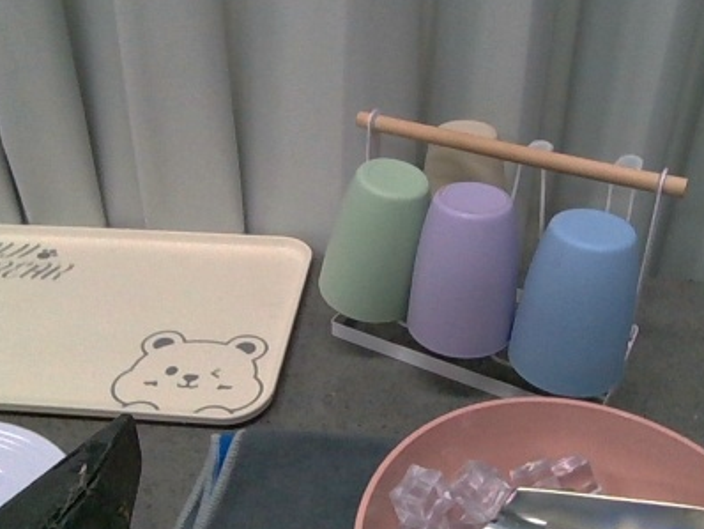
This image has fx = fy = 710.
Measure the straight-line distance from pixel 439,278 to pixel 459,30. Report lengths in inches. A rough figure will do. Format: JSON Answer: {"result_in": 11}
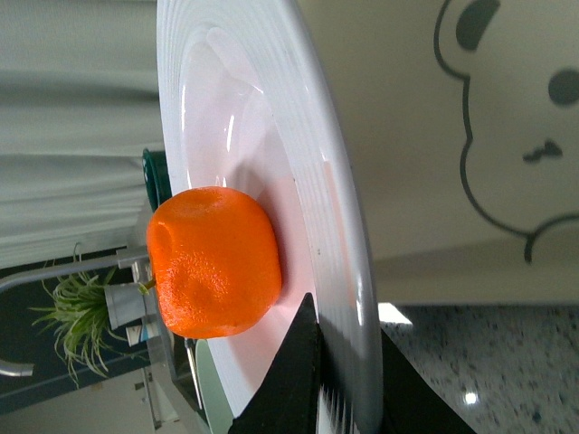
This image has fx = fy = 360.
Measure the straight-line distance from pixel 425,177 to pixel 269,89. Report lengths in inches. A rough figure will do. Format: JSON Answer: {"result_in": 4}
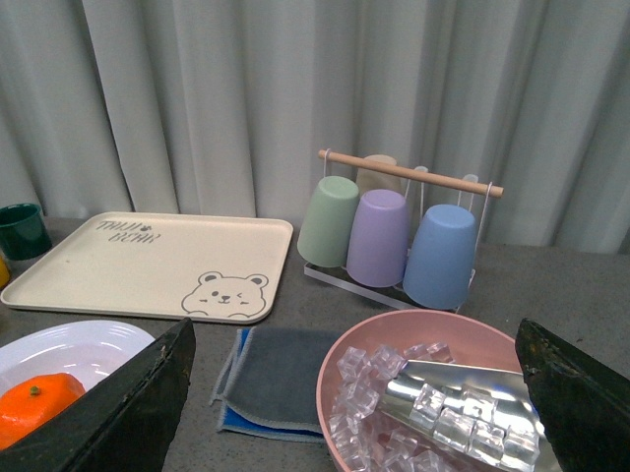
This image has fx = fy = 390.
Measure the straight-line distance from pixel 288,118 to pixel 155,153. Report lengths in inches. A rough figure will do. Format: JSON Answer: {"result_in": 10}
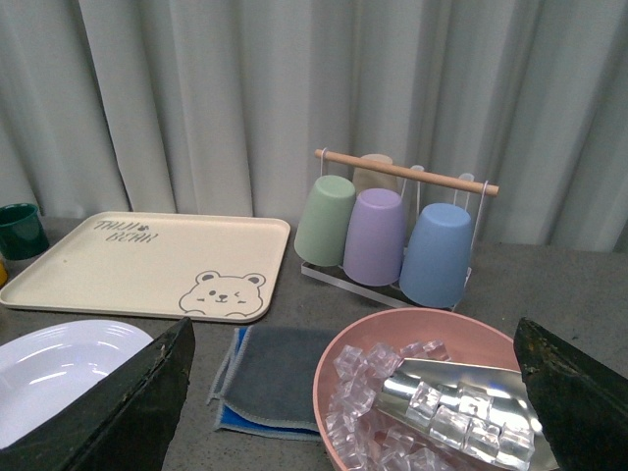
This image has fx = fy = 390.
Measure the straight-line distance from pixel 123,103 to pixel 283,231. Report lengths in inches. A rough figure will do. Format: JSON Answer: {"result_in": 13}
